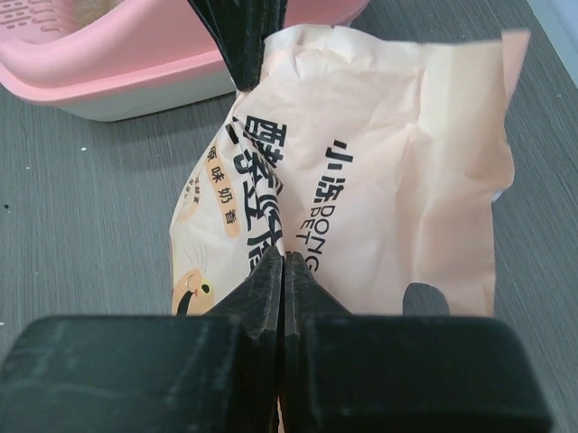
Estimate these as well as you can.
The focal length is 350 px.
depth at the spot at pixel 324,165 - 6.7 inches
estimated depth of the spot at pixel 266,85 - 6.5 inches
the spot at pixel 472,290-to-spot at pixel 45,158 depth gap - 8.2 inches
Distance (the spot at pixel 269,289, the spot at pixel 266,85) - 4.2 inches
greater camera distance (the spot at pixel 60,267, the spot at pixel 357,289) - the spot at pixel 60,267
